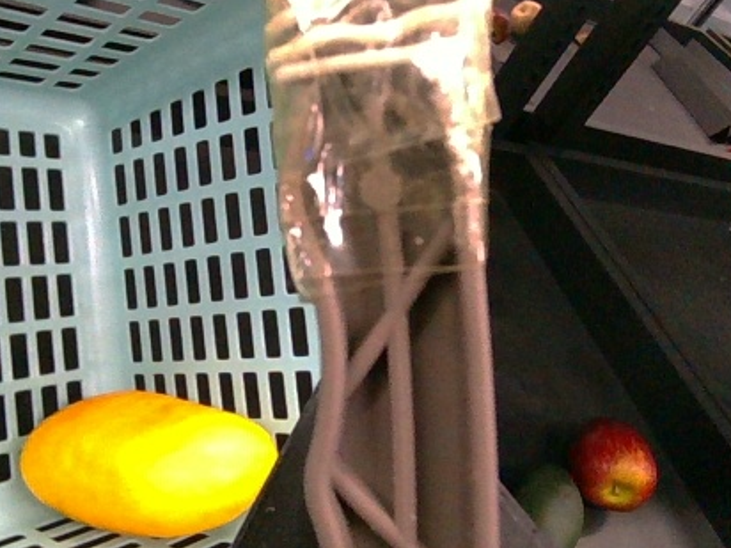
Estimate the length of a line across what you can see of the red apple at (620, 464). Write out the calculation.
Physical span ≈ 8.8 cm
Endpoints: (570, 464), (657, 464)
Span in pixels = 657 - 570 = 87 px
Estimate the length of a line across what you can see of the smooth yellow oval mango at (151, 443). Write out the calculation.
Physical span ≈ 5.9 cm
Endpoints: (129, 533), (164, 395)
Span in pixels = √((164 - 129)² + (533 - 395)²) = 142 px
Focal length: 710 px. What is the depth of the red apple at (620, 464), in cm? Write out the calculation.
Depth = focal length · physical span / span in pixels = 710 · 8.8 / 87 = 71.8 cm
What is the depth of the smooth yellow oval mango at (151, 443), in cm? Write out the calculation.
Depth = focal length · physical span / span in pixels = 710 · 5.9 / 142 = 29.5 cm
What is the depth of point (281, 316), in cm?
30.0
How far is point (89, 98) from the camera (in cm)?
35.7
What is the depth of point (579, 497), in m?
0.672
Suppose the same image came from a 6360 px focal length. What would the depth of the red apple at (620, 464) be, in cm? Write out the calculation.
Depth = focal length · physical span / span in pixels = 6360 · 8.8 / 87 = 643.3 cm
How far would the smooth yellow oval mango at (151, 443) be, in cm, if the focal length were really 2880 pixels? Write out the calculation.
Depth = focal length · physical span / span in pixels = 2880 · 5.9 / 142 = 119.7 cm
